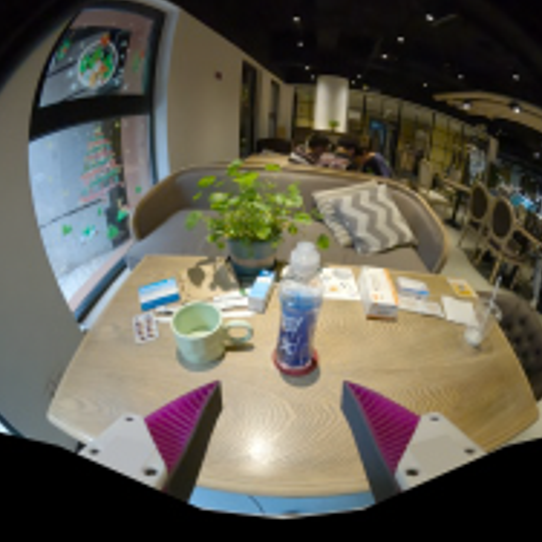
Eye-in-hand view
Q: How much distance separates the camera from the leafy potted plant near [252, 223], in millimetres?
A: About 594 millimetres.
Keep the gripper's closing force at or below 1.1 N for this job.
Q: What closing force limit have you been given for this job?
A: 1.1 N
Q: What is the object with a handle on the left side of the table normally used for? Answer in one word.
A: Drinking
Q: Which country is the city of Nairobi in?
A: Nairobi is in Kenya.
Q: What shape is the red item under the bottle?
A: Round and flat
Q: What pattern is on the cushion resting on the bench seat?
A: Grey and white zigzags
